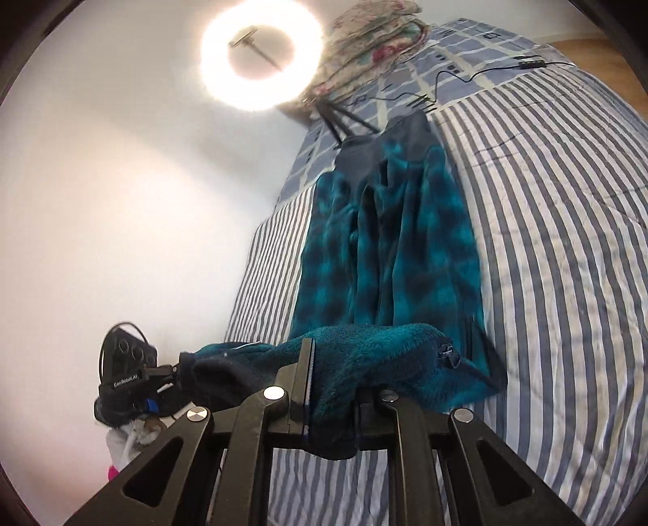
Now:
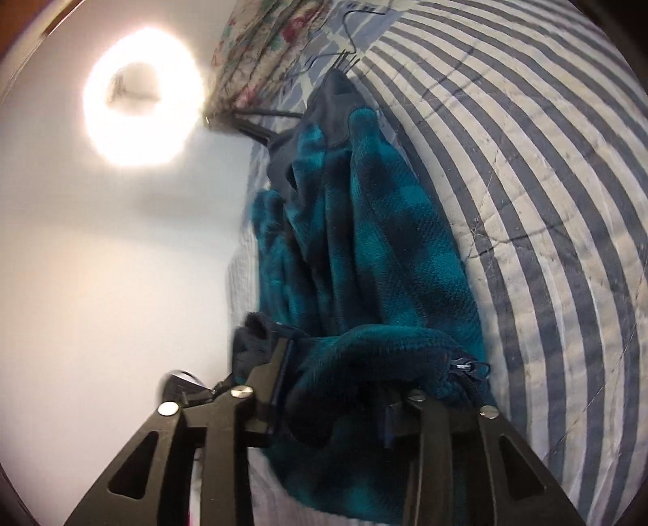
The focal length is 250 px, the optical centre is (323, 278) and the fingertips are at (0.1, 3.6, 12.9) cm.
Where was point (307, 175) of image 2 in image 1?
[396, 167]
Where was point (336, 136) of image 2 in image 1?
[413, 155]
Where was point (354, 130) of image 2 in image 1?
[430, 158]
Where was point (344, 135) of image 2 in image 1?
[420, 157]
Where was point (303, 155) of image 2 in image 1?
[393, 158]
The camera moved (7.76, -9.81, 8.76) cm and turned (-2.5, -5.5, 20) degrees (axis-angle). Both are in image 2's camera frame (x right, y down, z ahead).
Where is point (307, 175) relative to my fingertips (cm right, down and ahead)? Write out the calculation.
Same point in image 1: (396, 167)
Lens distortion: too large to triangulate
Estimated depth ≈ 19.9 cm
Right of the camera ≈ -1.4 cm
Down from the camera ≈ -8.7 cm
From the fingertips = (right, down, depth) - fingertips = (-1.4, -8.7, 19.9) - (0.1, 3.6, 12.9) = (-1.5, -12.3, 7.0) cm
Would closing now pinch that exact spot? no
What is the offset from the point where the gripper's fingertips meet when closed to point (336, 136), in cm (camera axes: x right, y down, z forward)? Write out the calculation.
Same point in image 1: (413, 155)
Lens distortion: too large to triangulate
Estimated depth ≈ 20.2 cm
Right of the camera ≈ 1.1 cm
Down from the camera ≈ -12.9 cm
From the fingertips = (right, down, depth) - fingertips = (1.1, -12.9, 20.2) - (0.1, 3.6, 12.9) = (1.0, -16.5, 7.3) cm
Would closing now pinch that exact spot? no
